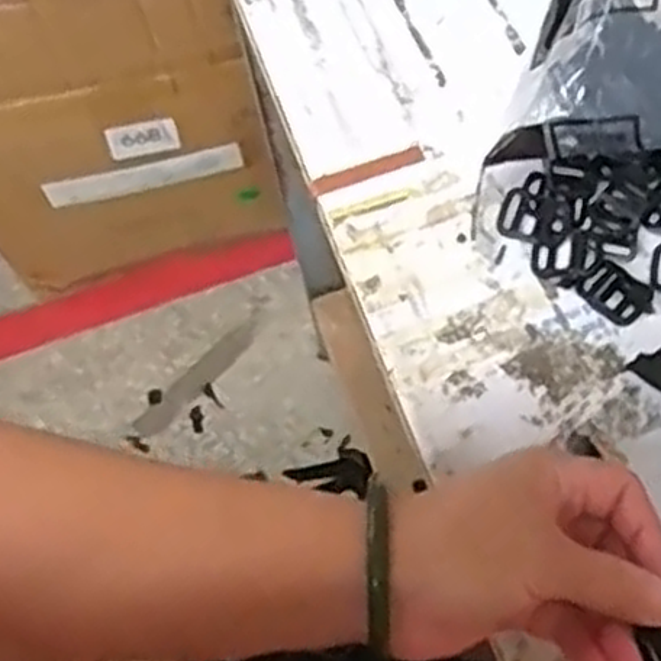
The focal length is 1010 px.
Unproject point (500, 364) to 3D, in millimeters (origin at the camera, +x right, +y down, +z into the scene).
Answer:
(82, 16, 490)

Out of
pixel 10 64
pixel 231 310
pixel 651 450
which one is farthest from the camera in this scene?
pixel 231 310

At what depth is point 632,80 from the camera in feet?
1.70

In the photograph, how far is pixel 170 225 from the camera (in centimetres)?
122.0

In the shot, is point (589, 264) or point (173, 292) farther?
point (173, 292)

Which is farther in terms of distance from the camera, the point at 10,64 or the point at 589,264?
the point at 10,64

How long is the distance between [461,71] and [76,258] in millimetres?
776

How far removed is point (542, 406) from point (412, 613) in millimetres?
134

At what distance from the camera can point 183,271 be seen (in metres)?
1.31

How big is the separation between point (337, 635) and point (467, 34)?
344mm

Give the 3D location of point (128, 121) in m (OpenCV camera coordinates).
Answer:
(-0.205, -0.215, 1.050)

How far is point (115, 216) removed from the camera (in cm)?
117.5

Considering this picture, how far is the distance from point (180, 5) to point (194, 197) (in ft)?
0.92

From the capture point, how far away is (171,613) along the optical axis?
37.5cm

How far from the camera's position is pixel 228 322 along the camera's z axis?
4.321 ft

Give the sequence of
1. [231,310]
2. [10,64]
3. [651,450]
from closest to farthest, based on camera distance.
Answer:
[651,450] → [10,64] → [231,310]

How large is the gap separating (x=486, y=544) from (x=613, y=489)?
6.6cm

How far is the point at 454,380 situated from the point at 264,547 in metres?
0.15

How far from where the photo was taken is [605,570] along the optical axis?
1.264ft

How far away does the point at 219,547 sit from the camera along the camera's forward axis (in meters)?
0.37

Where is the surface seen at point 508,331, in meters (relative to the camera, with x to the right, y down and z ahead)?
(0.087, 0.000, 0.497)

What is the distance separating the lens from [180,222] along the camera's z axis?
1.22 meters
